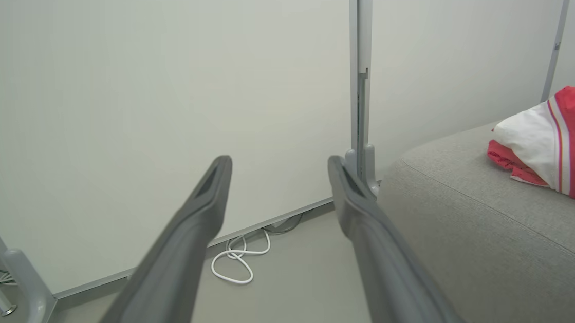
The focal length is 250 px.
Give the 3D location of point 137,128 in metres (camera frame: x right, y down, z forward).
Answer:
(-0.348, -0.078, 0.577)

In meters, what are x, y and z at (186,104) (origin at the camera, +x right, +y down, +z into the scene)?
(-0.243, -0.138, 0.598)

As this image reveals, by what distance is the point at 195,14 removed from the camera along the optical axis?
53.3cm

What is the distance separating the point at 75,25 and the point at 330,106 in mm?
634

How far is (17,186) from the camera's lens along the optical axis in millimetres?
527

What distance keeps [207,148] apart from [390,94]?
0.611 meters

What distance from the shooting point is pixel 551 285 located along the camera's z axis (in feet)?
1.000

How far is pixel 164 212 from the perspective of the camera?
0.679 m

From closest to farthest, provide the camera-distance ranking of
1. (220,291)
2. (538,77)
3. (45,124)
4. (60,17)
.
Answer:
(60,17), (45,124), (220,291), (538,77)

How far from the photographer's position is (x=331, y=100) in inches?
29.48

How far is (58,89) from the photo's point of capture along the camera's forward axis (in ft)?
1.611

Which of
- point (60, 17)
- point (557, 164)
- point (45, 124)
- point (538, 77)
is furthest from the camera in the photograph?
point (538, 77)

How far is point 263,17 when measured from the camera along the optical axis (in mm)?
588

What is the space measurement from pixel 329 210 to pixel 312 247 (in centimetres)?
18.9

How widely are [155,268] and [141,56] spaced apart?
60.0cm

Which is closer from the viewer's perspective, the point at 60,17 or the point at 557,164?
the point at 557,164

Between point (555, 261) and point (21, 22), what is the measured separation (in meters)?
0.935

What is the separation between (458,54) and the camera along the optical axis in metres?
0.867

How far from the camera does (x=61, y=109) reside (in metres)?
0.507

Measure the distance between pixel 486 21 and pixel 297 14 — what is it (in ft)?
2.493

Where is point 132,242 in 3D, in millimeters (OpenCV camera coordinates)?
(-413, 216, 677)

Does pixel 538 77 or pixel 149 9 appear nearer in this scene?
pixel 149 9

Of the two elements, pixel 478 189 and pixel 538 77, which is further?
pixel 538 77
